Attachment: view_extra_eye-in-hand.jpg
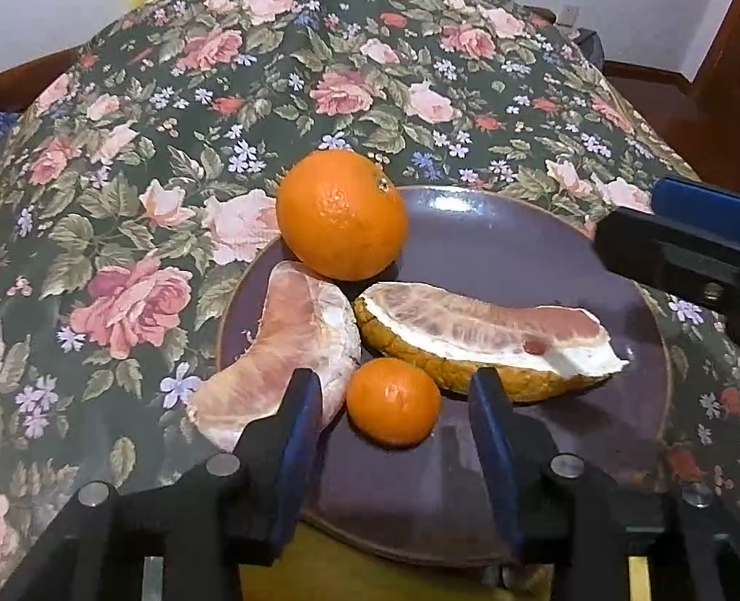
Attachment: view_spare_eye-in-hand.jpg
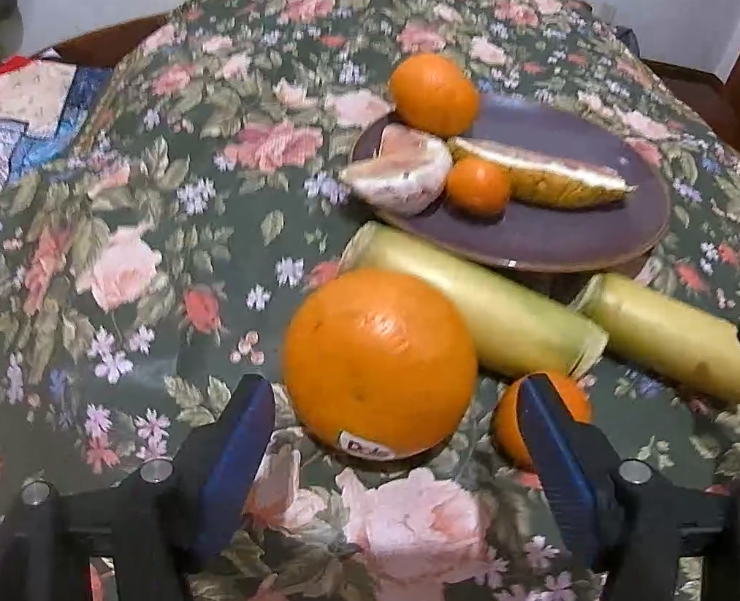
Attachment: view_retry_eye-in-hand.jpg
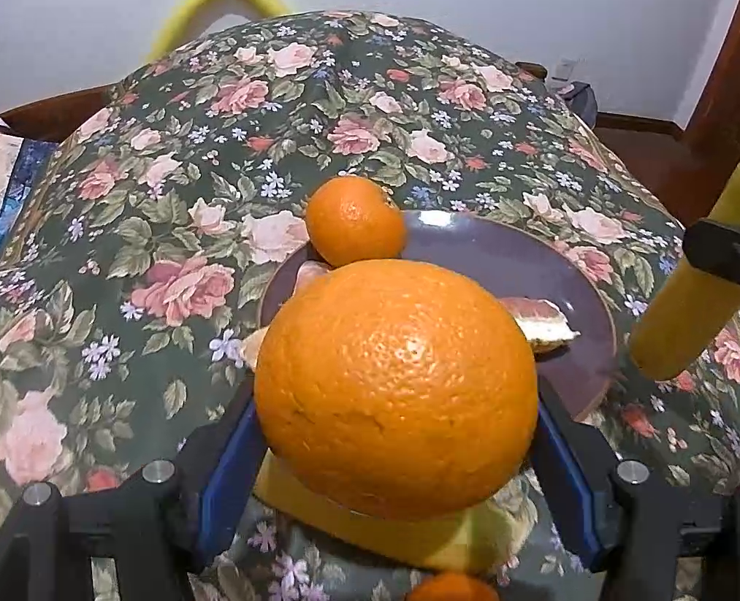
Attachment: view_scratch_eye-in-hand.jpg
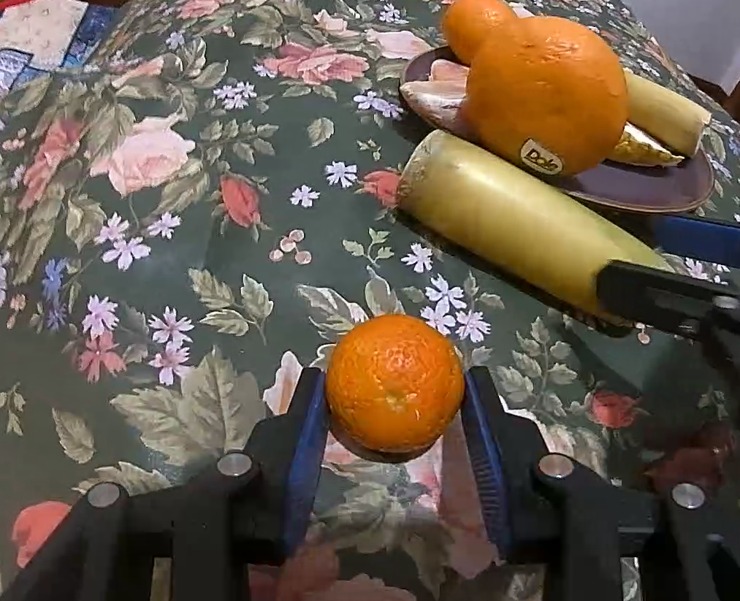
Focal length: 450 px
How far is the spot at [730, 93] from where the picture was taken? 1553 millimeters
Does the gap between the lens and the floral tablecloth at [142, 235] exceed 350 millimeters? nope
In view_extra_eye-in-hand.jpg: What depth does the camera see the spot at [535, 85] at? 350 millimeters
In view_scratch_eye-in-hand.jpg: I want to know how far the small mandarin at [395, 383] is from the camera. 106 millimeters
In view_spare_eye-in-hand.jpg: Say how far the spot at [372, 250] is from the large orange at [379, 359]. 61 millimeters
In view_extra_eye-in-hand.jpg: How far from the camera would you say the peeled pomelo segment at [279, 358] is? 162 millimeters
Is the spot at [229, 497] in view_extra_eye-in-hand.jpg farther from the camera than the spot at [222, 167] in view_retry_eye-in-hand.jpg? nope
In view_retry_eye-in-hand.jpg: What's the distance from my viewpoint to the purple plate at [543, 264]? 271 millimeters
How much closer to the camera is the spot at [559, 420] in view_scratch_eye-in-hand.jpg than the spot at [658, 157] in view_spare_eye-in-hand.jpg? 143 millimeters
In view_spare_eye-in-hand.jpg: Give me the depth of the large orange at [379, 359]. 132 millimeters
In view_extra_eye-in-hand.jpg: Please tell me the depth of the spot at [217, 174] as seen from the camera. 257 millimeters
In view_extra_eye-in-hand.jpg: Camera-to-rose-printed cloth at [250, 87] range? 298 millimeters
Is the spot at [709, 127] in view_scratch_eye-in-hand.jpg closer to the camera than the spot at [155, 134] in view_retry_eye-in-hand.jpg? yep
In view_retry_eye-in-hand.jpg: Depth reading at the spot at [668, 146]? 1795 millimeters
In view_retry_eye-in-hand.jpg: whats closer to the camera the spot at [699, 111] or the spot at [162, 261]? the spot at [162, 261]
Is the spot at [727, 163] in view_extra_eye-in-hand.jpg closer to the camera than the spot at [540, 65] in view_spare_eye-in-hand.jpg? nope
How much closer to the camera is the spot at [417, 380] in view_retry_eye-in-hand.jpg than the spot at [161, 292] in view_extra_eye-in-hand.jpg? 117 millimeters
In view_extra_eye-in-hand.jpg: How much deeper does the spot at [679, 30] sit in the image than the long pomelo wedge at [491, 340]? 1260 millimeters
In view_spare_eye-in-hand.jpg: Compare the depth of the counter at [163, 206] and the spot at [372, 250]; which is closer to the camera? the spot at [372, 250]
